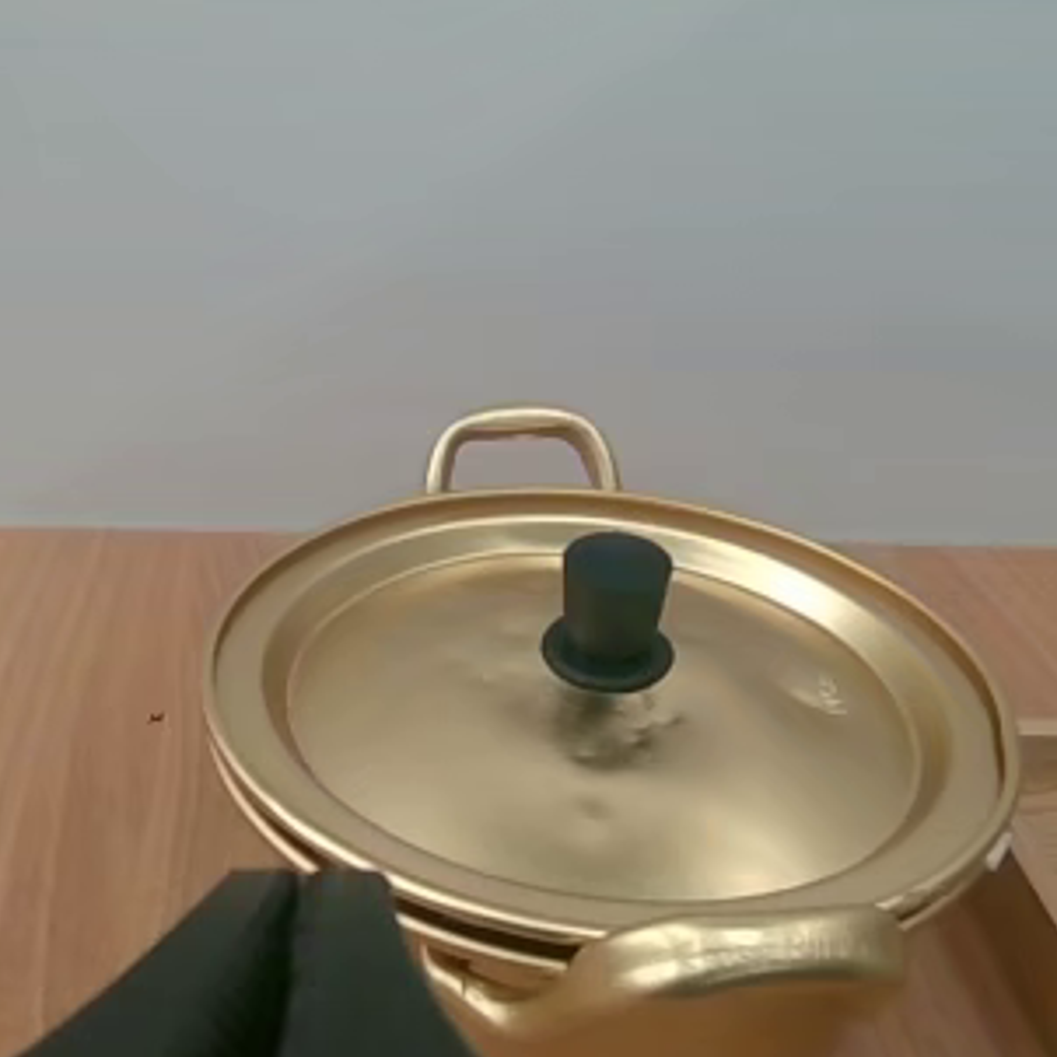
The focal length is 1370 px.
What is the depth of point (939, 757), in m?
0.28
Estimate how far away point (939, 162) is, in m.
0.44
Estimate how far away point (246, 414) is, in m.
0.47
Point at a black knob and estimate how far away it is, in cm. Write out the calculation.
Location: (603, 645)
Opposite edges: (607, 533), (607, 691)
Size in the image = 691 − 533 = 158 px
Physical size ≈ 3.2 cm
Distance from the camera = focal length × physical size / size in the image = 1370 × 3.2 / 158 = 27.7 cm
